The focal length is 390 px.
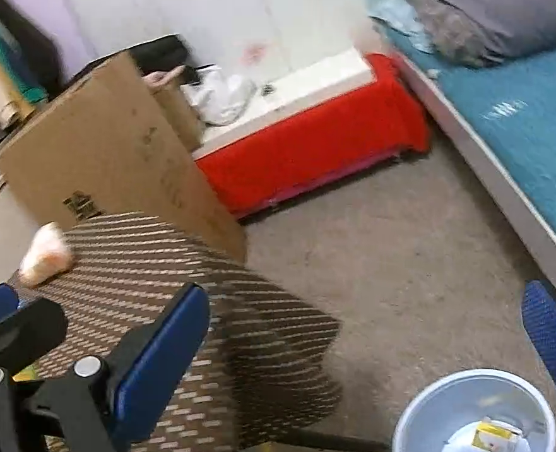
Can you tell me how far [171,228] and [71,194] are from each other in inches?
31.43

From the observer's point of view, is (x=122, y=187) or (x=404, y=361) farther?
(x=122, y=187)

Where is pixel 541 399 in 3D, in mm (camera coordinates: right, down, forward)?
(364, 276, 437)

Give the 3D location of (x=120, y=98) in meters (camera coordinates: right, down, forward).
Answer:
(-0.450, -0.328, 0.972)

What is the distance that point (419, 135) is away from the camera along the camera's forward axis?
1.27 meters

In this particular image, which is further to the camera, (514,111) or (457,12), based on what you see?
(457,12)

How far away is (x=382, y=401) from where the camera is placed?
2.741ft

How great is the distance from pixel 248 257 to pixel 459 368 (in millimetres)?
843

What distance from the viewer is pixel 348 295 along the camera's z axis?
3.607 feet

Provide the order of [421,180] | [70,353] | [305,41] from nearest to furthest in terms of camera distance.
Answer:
[70,353]
[421,180]
[305,41]

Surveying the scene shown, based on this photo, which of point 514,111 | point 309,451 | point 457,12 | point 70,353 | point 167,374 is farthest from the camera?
point 309,451

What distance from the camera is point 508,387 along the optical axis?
0.51 meters

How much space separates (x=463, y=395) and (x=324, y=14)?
4.430 ft

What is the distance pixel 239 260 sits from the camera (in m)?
1.36

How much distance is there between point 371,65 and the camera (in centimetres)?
128.6

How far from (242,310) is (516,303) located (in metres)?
0.78

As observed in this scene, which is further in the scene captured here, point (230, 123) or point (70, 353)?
point (230, 123)

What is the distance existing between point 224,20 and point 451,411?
4.759 feet

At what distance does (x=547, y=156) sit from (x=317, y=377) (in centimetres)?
51.7

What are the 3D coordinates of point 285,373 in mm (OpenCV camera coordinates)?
(2, 147, 370)

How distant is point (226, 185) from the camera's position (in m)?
1.39

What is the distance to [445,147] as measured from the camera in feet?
4.32

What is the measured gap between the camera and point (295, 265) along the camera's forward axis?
1285 mm
